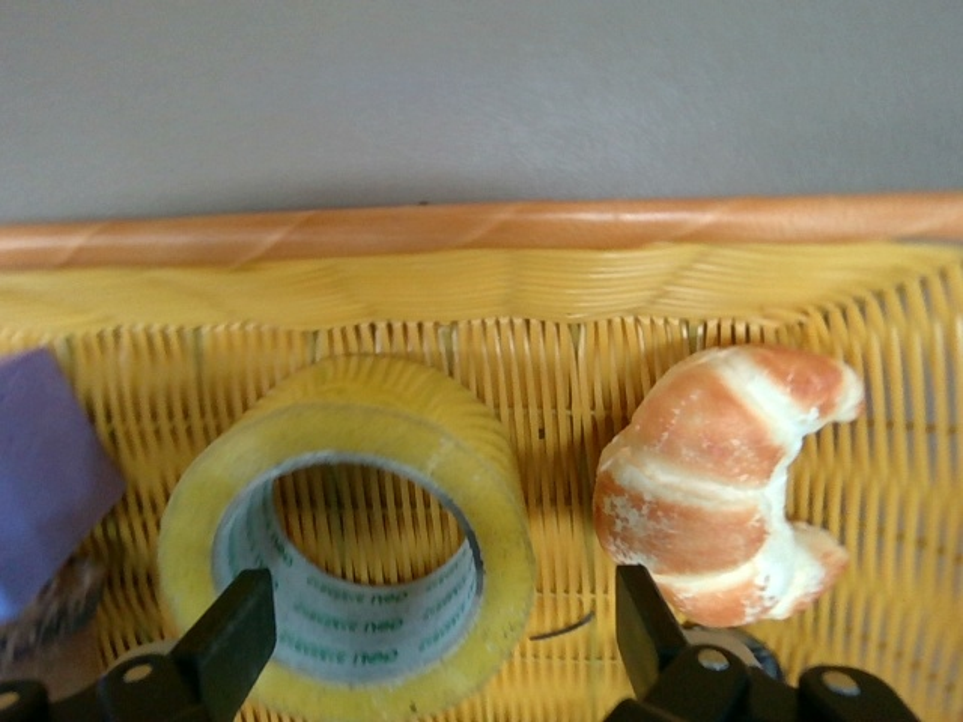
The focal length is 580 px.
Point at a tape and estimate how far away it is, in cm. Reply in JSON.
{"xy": [399, 650], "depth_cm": 19.4}
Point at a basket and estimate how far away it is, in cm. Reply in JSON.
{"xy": [557, 307], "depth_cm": 17.8}
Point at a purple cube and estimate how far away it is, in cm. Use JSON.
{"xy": [62, 482], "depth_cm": 18.4}
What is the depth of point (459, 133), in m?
0.18
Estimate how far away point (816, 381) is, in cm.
16.2
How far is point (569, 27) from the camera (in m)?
0.18
